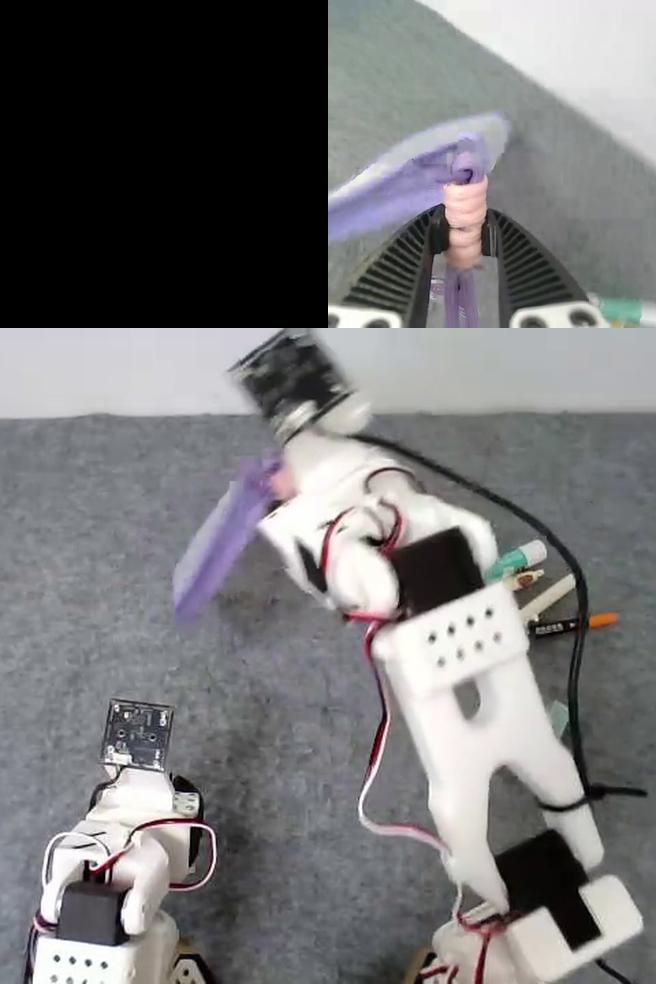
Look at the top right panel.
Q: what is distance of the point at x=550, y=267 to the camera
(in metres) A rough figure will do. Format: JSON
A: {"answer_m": 0.09}
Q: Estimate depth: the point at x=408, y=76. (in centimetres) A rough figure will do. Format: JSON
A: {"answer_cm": 41}
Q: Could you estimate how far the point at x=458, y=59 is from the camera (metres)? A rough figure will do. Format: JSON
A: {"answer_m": 0.44}
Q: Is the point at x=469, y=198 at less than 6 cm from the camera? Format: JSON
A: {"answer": false}
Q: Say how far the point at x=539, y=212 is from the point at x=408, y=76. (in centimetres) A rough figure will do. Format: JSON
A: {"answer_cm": 24}
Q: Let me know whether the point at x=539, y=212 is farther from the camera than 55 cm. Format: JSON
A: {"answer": false}
